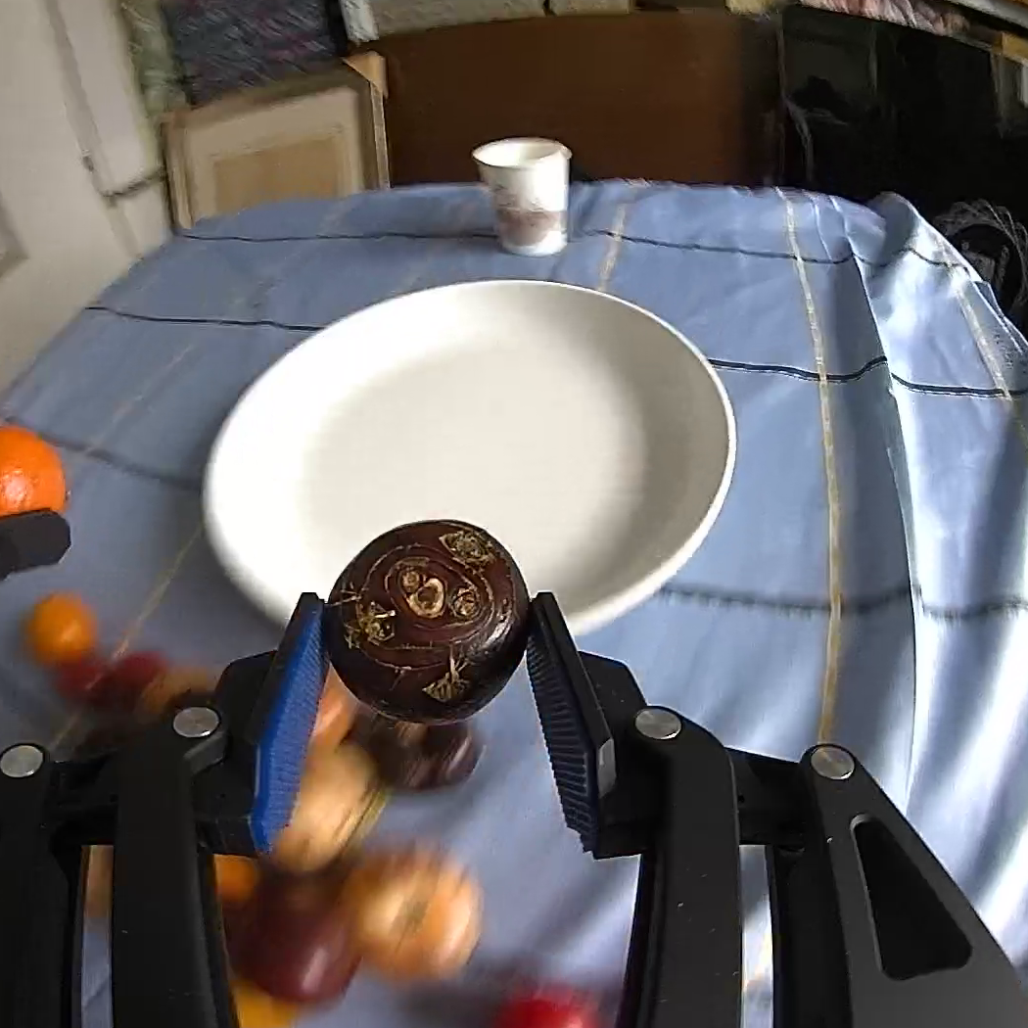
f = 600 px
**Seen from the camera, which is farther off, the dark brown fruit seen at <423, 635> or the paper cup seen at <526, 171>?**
The paper cup

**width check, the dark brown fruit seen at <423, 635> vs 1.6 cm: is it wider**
Yes

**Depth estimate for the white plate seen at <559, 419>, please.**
About 31.8 cm

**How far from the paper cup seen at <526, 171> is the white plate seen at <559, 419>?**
About 22.3 cm

